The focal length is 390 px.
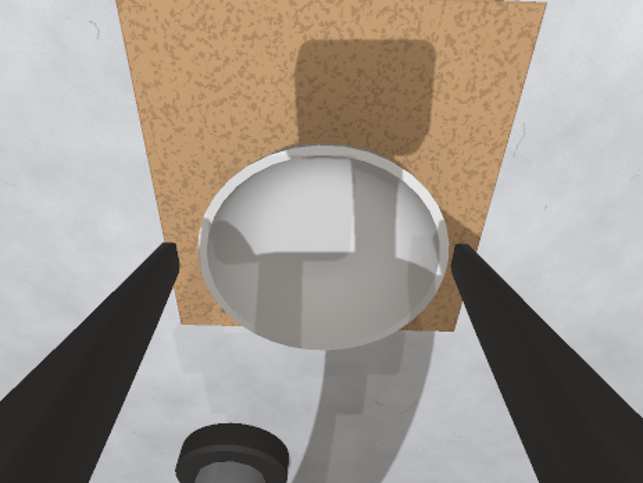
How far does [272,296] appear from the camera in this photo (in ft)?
0.525

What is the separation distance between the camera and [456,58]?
12.2 centimetres

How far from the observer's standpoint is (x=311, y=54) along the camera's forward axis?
122 millimetres

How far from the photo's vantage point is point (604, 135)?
0.186 metres

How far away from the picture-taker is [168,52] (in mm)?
121

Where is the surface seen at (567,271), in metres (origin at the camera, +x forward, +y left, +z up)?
(0.232, -0.145, -0.017)

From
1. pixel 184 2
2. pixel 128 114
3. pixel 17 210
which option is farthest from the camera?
pixel 17 210

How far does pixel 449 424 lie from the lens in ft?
1.037

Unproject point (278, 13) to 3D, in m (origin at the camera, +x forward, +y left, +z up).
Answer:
(0.115, 0.013, 0.070)

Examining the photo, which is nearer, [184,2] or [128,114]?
[184,2]

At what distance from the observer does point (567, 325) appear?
257mm

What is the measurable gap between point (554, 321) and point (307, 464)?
0.234 meters

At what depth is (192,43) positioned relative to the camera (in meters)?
0.120

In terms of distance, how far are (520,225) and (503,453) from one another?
0.227 metres

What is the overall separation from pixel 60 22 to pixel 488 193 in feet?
0.624

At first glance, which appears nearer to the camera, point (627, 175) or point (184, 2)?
point (184, 2)

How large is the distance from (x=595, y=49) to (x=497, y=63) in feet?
0.259
